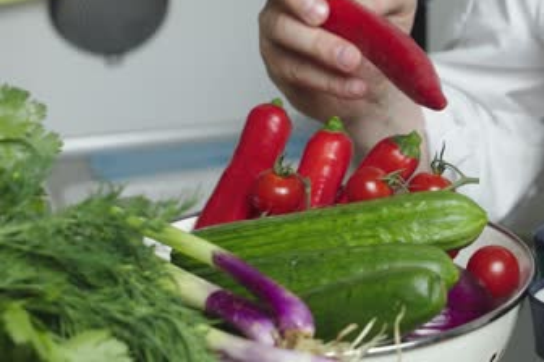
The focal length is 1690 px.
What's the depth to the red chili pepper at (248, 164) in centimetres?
109.6 cm
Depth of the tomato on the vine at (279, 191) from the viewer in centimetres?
103.5 cm
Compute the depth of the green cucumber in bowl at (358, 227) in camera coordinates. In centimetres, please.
95.0 cm
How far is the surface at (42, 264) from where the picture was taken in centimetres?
81.8 cm
